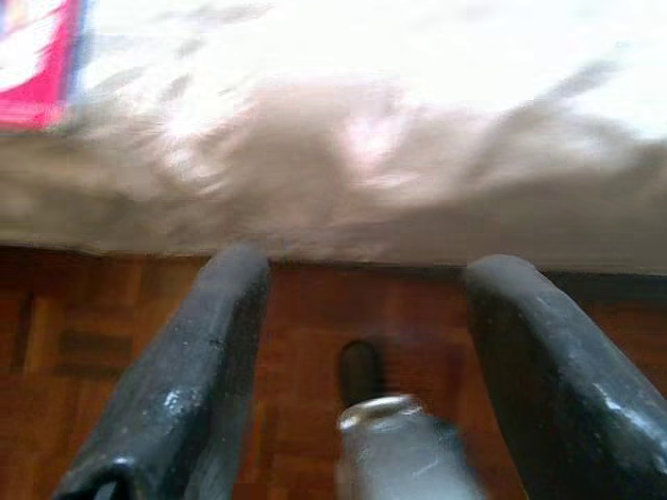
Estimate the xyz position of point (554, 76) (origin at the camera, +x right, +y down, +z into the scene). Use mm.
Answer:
(130, -102, 246)

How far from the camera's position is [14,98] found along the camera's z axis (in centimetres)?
27.7

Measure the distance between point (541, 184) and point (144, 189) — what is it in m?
0.263

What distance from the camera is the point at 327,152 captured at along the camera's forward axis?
0.268 metres

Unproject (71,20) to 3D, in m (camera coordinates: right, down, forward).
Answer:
(-0.180, -0.156, 0.283)

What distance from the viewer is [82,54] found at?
0.929 feet

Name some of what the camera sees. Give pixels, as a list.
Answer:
- wood floor (124, 314)

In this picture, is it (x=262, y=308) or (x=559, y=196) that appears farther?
(x=559, y=196)

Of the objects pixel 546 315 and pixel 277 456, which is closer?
pixel 546 315

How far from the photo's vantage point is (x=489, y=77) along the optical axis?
0.824 ft

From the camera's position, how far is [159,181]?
290 mm

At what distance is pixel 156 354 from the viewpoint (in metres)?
0.061

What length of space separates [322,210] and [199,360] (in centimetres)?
23.0

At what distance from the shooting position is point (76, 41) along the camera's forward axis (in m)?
0.283

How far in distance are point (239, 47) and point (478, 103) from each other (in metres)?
0.158

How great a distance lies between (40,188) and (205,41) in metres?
0.159

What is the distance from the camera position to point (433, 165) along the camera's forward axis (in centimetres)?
25.9

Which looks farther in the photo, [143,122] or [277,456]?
[277,456]
